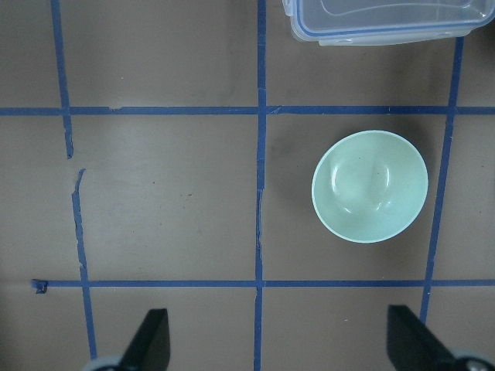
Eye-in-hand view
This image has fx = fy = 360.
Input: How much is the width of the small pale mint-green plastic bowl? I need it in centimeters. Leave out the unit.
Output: 13.3
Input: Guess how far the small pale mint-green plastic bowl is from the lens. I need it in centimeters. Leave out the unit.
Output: 46.2
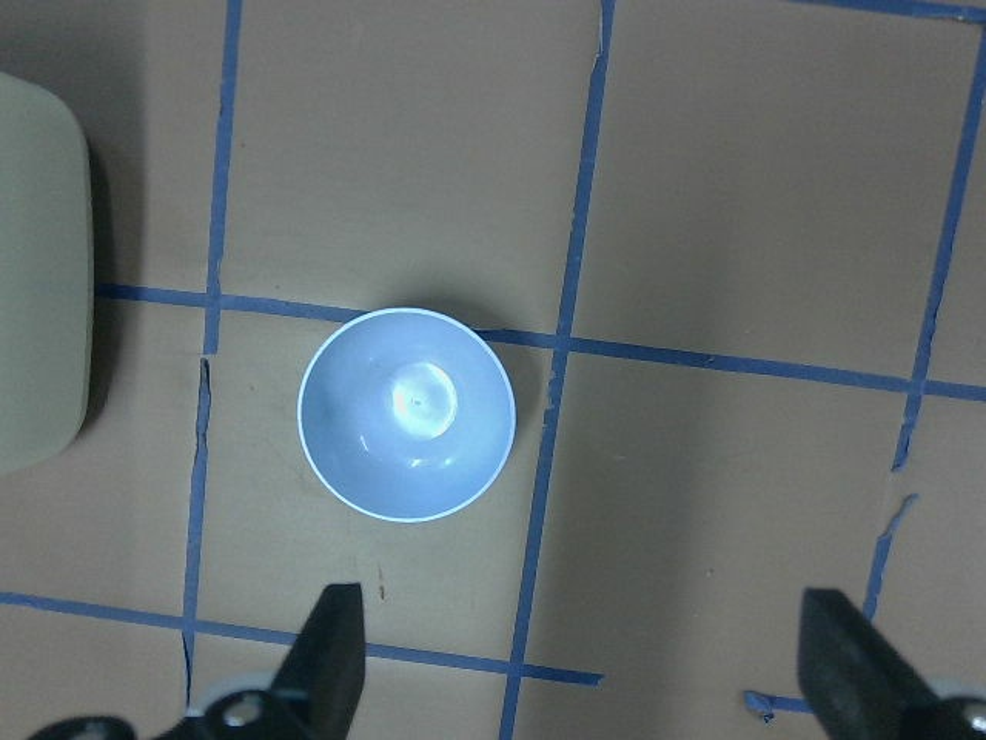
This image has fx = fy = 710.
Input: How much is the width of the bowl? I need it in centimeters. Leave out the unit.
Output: 13.5
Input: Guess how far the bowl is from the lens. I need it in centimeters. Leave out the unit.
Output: 48.7
